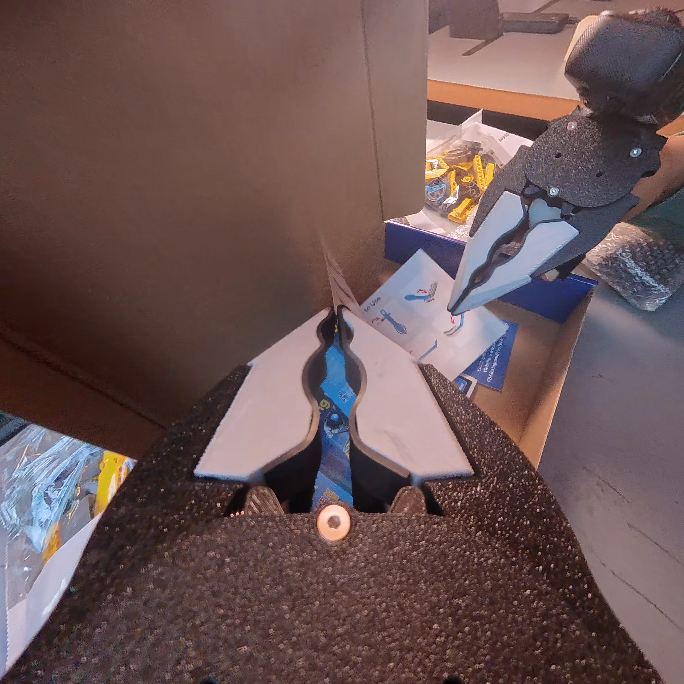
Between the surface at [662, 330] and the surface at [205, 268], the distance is 0.432 metres.
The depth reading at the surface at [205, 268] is 0.191 metres.
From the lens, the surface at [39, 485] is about 0.248 metres away.
